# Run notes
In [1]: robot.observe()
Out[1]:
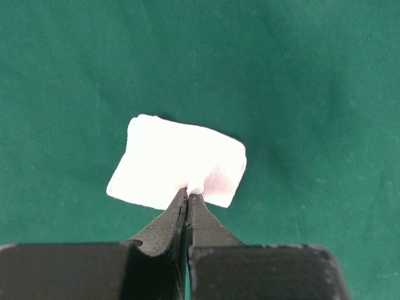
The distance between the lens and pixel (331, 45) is 0.110 meters.
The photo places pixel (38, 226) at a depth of 0.194 meters.
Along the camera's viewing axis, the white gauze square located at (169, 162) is 0.143 meters out.
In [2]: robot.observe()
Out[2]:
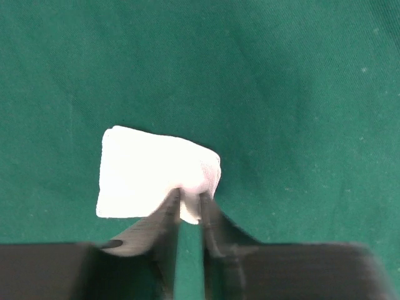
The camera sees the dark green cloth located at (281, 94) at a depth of 0.126 meters.
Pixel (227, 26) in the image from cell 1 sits 0.115 meters from the camera.
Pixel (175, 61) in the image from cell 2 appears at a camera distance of 0.124 meters.
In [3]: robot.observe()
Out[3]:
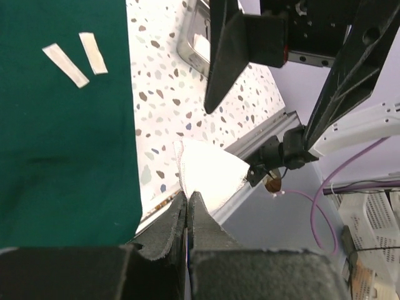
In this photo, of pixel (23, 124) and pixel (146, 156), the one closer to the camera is pixel (23, 124).
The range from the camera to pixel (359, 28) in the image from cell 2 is 0.111 meters.
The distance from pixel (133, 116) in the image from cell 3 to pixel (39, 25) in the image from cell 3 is 0.186 meters.
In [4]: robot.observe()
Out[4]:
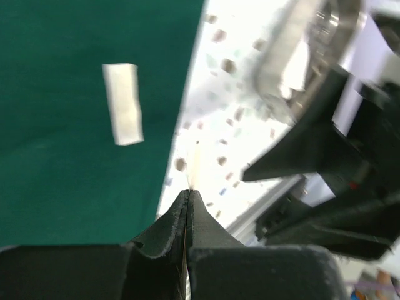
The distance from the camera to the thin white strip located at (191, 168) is 0.301 meters.
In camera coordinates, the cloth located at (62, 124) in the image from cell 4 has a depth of 0.181 meters.
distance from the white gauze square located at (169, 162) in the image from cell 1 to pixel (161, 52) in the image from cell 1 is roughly 0.061 meters
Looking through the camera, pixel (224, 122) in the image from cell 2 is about 0.134 meters away.
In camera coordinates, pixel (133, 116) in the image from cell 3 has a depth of 0.430 meters.
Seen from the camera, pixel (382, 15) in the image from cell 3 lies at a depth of 0.140 meters.
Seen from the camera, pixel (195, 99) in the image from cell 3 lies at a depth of 0.546 meters.
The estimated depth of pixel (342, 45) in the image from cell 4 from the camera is 0.436 meters.
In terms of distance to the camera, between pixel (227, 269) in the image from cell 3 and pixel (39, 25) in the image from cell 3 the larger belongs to pixel (39, 25) in the image from cell 3.
